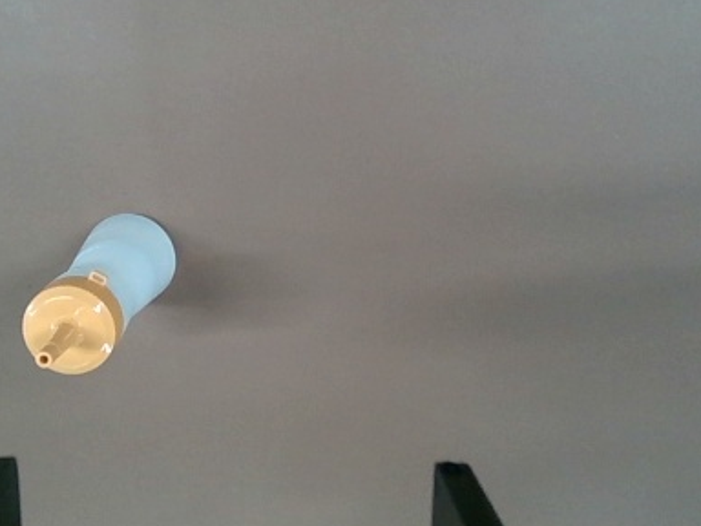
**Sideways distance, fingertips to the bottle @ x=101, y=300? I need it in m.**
left: 0.086 metres

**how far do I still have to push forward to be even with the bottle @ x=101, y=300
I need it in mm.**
232 millimetres

